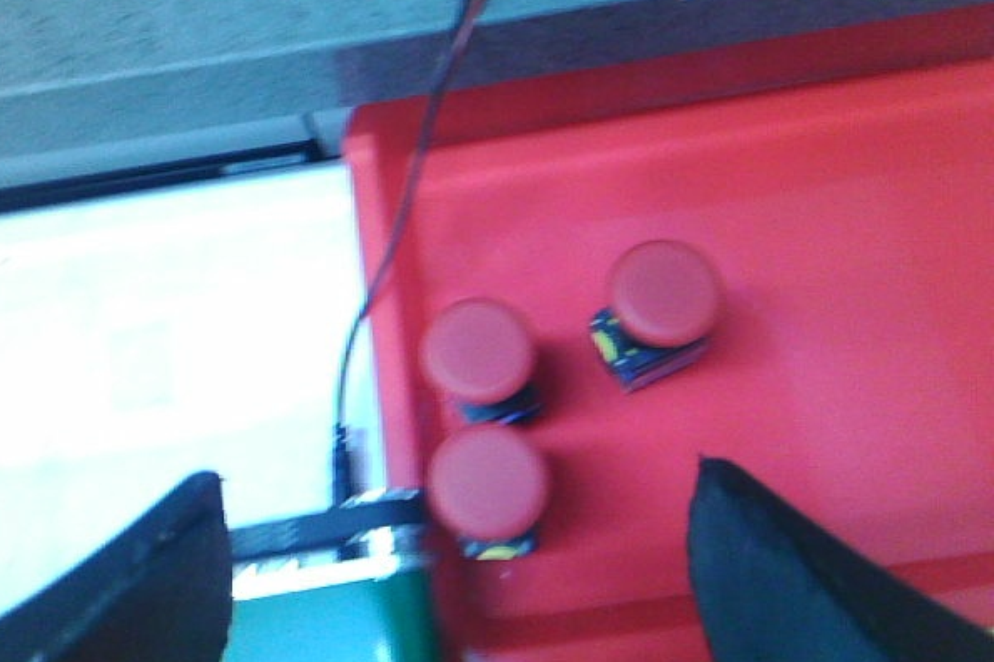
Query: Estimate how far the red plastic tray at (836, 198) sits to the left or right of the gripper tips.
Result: Close to 16.4 cm right.
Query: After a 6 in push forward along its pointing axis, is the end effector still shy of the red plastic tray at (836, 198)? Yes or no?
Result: Yes
